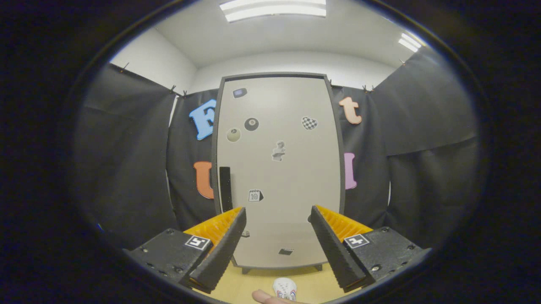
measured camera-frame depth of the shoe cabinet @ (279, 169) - 36.3 cm
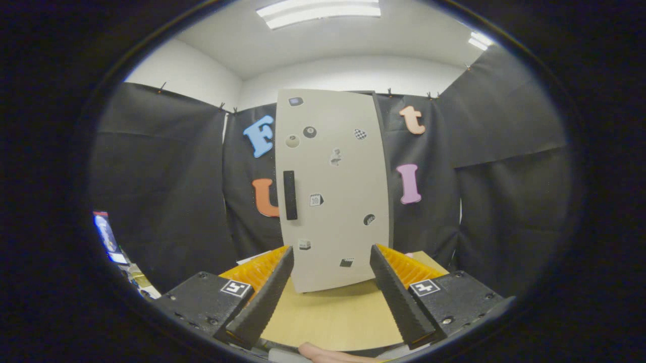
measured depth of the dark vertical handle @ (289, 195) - 41.5 cm
